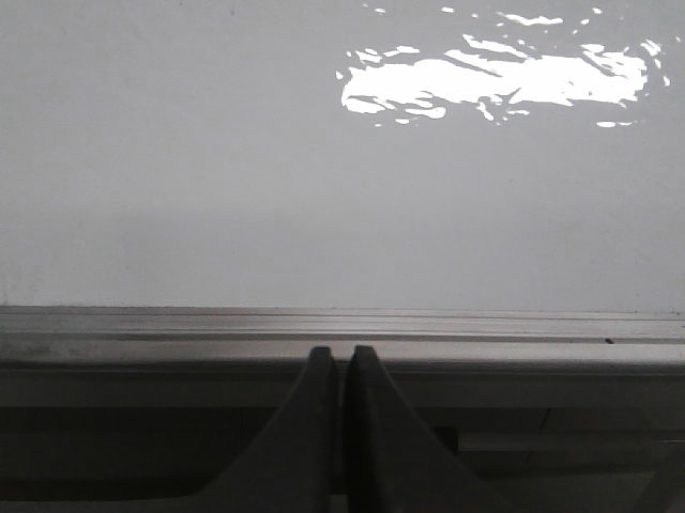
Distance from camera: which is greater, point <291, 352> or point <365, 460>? That would be point <291, 352>.
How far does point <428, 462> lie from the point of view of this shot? Its depth is about 7.2 cm.
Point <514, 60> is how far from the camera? 20.9 cm from the camera.
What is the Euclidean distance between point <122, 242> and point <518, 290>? My estimate is 14.4 cm.
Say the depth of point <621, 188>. Somewhere near 20.1 cm.
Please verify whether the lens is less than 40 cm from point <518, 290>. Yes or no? yes
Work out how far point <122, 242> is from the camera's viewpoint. 18.8 cm.
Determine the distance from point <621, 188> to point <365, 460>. They're about 16.7 cm apart.
